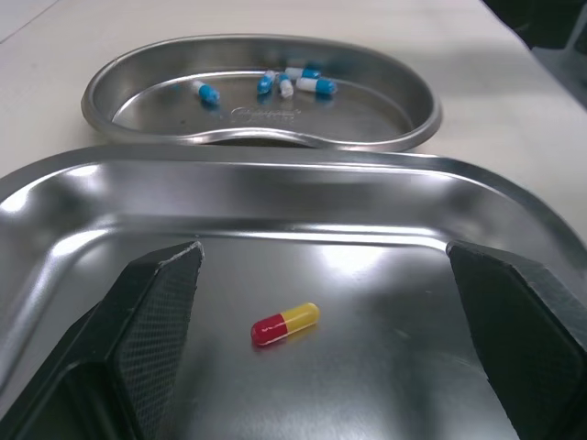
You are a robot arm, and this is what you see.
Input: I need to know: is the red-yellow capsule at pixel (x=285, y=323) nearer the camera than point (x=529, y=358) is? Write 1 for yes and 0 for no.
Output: 0
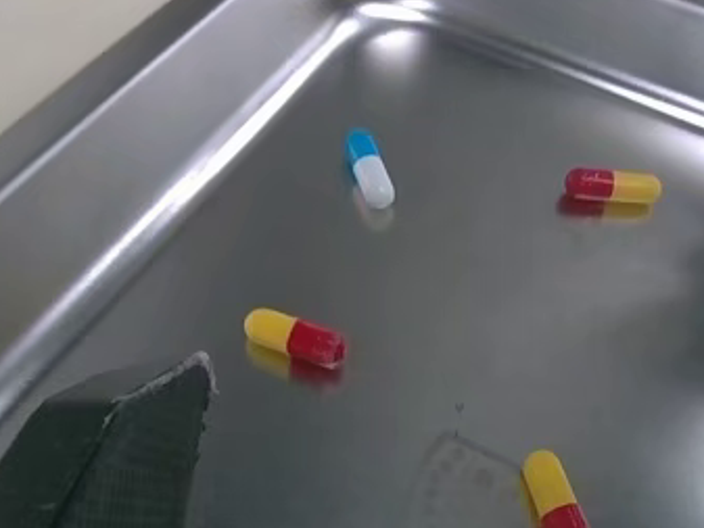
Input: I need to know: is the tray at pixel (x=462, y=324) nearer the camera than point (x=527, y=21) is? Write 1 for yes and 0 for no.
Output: 1
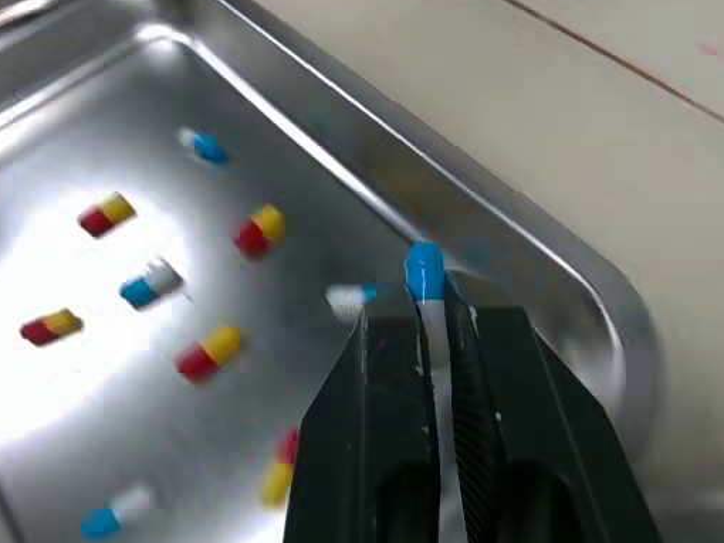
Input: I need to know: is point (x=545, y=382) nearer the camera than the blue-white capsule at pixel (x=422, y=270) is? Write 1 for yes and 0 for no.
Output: 1
